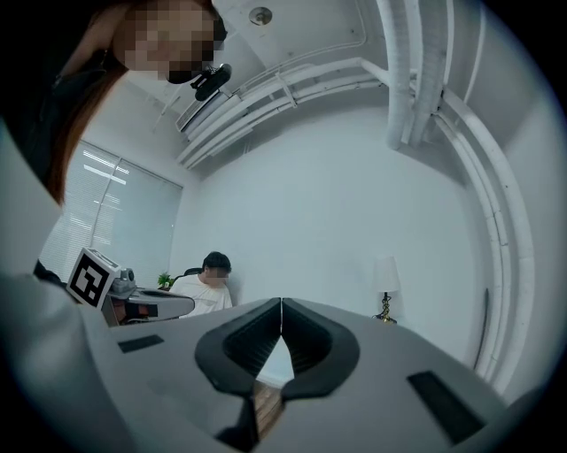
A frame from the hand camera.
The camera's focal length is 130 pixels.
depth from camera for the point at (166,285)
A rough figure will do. about 4ft
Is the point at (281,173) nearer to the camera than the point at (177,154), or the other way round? the point at (281,173)
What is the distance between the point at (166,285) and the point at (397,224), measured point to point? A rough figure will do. about 7ft
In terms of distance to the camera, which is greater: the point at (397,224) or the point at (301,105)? the point at (301,105)
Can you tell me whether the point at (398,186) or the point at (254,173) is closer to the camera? the point at (398,186)
